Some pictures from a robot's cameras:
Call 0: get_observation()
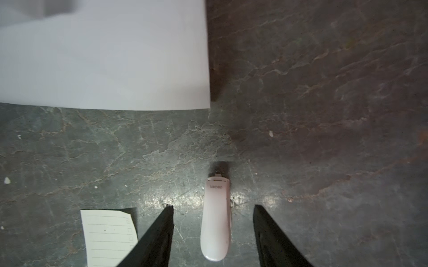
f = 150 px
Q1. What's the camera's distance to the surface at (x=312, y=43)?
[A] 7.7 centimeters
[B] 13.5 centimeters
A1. [B]

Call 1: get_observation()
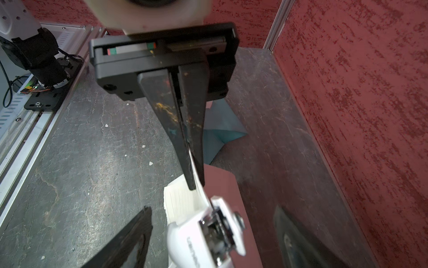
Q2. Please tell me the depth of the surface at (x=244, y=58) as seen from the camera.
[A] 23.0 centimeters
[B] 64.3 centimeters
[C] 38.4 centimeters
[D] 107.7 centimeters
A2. [B]

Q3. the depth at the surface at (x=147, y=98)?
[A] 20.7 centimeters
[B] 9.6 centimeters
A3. [B]

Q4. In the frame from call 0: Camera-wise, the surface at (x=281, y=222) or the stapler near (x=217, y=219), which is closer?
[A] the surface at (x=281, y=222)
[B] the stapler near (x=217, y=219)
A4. [B]

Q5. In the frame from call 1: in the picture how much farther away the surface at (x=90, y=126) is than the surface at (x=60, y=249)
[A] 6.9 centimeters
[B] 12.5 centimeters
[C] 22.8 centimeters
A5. [B]

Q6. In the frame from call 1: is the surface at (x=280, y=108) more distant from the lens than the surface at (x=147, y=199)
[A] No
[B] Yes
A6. [B]

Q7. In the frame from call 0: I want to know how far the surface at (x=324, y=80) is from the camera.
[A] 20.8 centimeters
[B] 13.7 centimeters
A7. [B]

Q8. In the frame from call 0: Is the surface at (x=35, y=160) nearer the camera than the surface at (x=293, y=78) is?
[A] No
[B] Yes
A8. [A]

